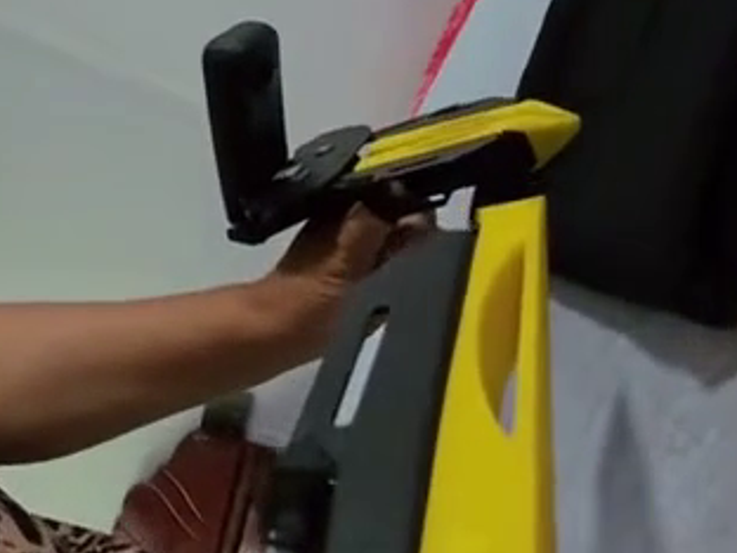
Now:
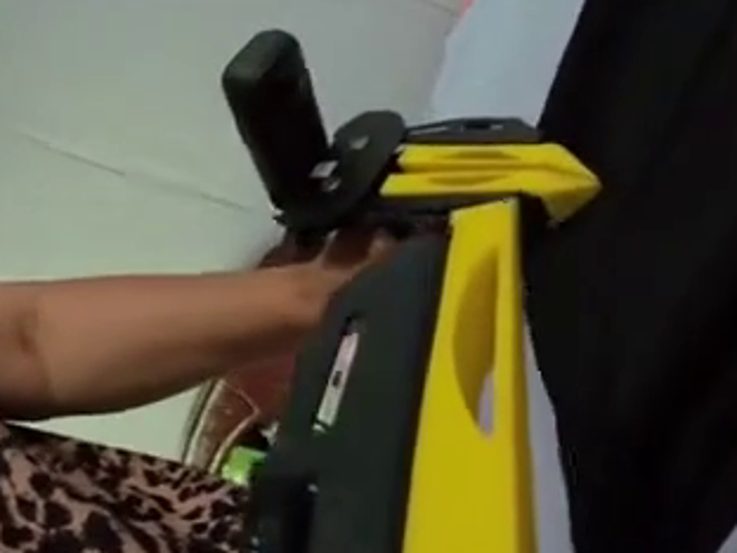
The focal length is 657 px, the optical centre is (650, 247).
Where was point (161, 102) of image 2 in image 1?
[80, 273]
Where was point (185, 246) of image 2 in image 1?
hidden
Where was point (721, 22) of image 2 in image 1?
out of view
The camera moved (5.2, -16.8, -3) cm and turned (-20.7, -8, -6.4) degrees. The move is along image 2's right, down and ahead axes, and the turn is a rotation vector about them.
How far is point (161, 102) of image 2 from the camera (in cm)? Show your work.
Same point in image 1: (80, 273)
Lens distortion: too large to triangulate
Depth by eye: about 120.1 cm
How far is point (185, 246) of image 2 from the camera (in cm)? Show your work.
Same point in image 1: hidden, so can't triangulate
Depth by eye: about 142.6 cm
